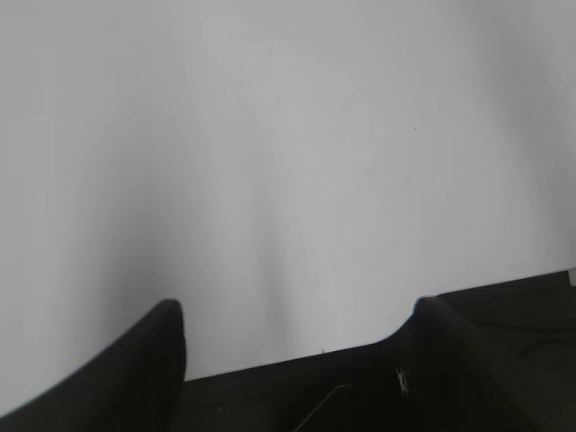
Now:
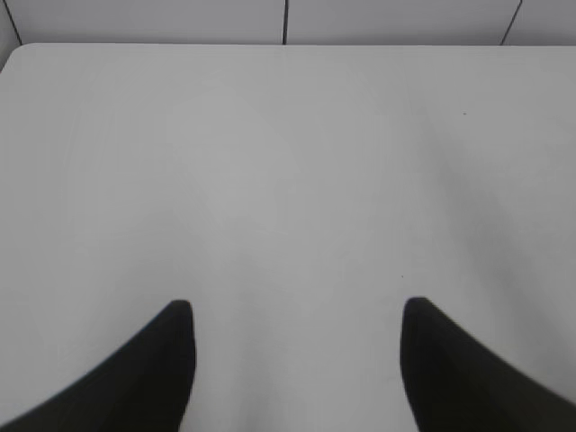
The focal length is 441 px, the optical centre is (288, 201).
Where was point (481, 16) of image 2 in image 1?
out of view
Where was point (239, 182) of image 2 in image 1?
[201, 17]
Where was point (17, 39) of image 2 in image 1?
out of view
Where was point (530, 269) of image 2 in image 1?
[561, 106]
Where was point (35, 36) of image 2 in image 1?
out of view
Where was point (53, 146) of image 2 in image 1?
out of view
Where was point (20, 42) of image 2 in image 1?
out of view
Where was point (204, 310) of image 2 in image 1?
[181, 193]
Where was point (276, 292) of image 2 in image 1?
[262, 163]
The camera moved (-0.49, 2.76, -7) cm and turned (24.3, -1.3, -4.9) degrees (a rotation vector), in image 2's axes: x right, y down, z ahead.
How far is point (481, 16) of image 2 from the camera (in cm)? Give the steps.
Match in image 1: out of view, so can't triangulate
Estimated depth: about 63.9 cm
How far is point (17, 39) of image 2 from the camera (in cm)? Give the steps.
Match in image 1: out of view, so can't triangulate
Estimated depth: about 60.2 cm
